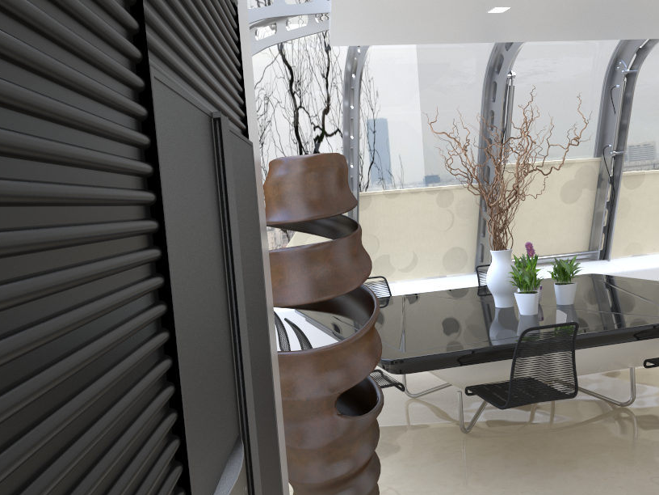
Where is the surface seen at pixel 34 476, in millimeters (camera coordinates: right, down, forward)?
(-184, 143, 443)

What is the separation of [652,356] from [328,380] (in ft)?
10.5

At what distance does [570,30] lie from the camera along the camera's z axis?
595 centimetres

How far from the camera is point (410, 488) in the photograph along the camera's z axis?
13.2 feet

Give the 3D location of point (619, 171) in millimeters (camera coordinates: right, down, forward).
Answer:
(3244, -843, 8023)

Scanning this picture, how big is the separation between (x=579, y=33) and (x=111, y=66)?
6133 mm

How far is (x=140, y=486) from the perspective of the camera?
66 cm

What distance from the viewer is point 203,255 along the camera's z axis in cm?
103

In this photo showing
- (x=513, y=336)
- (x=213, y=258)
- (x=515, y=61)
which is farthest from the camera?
(x=515, y=61)

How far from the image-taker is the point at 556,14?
17.7ft

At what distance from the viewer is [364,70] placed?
7.12 meters

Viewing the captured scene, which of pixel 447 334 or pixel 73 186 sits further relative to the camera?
pixel 447 334

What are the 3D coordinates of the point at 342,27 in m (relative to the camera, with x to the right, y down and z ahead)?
(0.09, -1.60, 5.26)

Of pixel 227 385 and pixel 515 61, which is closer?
pixel 227 385

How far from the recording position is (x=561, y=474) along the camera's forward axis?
4054 mm

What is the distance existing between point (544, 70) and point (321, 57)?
2.49 m

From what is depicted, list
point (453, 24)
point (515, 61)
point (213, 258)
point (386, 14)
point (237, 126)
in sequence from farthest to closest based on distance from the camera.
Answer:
point (515, 61) > point (453, 24) > point (386, 14) > point (237, 126) > point (213, 258)

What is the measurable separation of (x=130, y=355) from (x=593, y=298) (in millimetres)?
5322

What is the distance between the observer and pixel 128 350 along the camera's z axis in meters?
0.67

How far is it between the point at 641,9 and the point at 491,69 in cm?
214

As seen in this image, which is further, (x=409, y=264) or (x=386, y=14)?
(x=409, y=264)

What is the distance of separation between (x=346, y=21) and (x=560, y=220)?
430 centimetres

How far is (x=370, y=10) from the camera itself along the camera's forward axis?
15.9 ft
